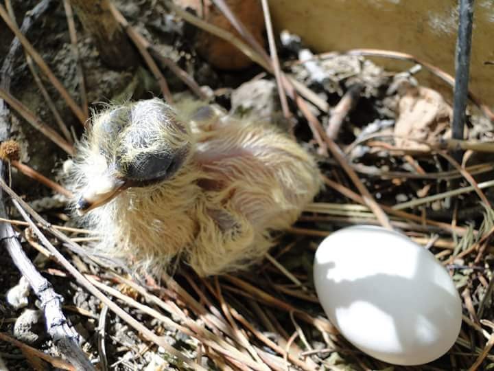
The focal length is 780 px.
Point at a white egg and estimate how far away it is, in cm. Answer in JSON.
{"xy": [387, 295], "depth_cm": 14.1}
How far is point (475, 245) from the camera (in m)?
0.156
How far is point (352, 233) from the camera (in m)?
0.151
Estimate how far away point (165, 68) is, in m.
0.181
